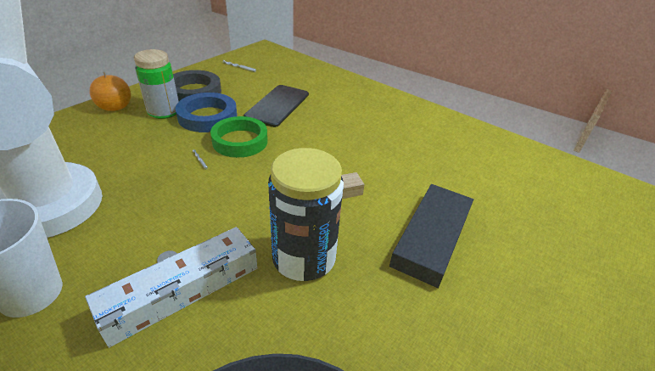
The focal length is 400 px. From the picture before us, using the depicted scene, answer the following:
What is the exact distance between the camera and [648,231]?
1.987ft

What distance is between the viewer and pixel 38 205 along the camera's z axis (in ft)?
1.724

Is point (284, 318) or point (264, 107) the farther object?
point (264, 107)

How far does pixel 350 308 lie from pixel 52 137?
439mm

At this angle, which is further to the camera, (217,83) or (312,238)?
(217,83)

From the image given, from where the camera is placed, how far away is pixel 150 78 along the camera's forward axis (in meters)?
0.714

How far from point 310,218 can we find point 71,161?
0.469 metres

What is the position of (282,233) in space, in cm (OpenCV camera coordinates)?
(-5.0, 5.5, 45.0)

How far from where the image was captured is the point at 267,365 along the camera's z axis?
37.8cm

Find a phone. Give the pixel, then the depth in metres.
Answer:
[277,105], 0.823 metres

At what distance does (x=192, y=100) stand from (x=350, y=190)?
1.275ft

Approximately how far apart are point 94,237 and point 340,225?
0.334 m

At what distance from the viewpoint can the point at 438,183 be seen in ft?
2.189

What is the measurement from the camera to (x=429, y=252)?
510 mm

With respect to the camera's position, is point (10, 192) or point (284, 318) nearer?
point (284, 318)

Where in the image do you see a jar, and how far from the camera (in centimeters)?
[305, 212], 41.8 centimeters

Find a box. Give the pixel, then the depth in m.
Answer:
(432,235), 0.534 m

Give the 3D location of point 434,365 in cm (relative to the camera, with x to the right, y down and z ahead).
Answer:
(11.6, 19.4, 42.5)

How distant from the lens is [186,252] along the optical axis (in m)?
0.477

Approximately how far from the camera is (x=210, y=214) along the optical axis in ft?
1.911
